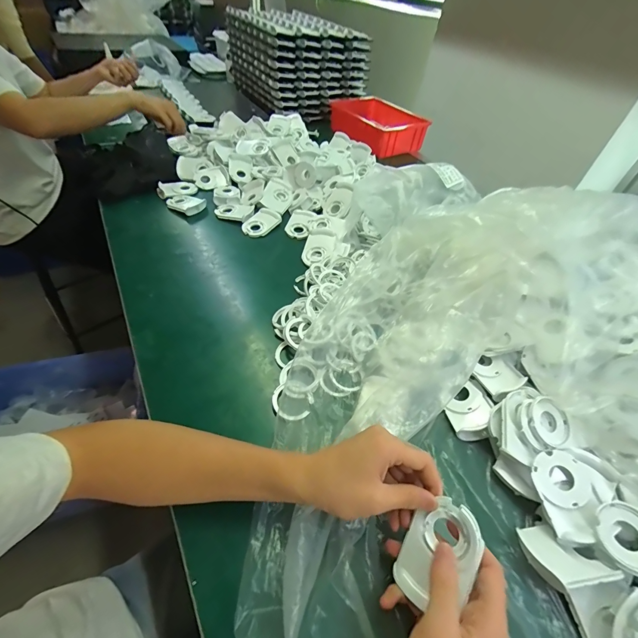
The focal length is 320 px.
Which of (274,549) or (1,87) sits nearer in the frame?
(274,549)

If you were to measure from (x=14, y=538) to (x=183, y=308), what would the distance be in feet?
1.012

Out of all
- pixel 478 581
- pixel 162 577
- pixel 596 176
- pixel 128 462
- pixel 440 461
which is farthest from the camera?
pixel 596 176

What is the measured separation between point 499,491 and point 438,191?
0.526m

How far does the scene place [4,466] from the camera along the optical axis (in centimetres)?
23.7

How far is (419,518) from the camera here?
0.285 m

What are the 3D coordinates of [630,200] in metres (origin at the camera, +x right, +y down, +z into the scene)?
(0.468, -0.177, 0.481)

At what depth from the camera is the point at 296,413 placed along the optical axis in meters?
0.384

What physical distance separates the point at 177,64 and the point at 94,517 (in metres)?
1.646

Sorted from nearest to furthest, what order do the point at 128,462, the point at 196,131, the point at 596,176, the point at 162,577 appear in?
the point at 128,462, the point at 162,577, the point at 196,131, the point at 596,176

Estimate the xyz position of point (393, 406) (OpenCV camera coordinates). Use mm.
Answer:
(86, 101, 370)

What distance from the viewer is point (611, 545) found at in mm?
290

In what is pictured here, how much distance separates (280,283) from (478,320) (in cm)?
31.6

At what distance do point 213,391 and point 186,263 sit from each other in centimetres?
27.2

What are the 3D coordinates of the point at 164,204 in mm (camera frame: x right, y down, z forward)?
(-342, -253, 708)

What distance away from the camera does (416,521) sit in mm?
286

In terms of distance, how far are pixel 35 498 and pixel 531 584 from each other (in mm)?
434

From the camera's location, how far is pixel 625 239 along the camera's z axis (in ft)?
1.517

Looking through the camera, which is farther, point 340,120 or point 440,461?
point 340,120

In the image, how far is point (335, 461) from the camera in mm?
282

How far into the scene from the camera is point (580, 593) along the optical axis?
30.0cm

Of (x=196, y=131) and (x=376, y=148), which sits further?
(x=376, y=148)

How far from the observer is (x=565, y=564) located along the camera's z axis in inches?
11.48
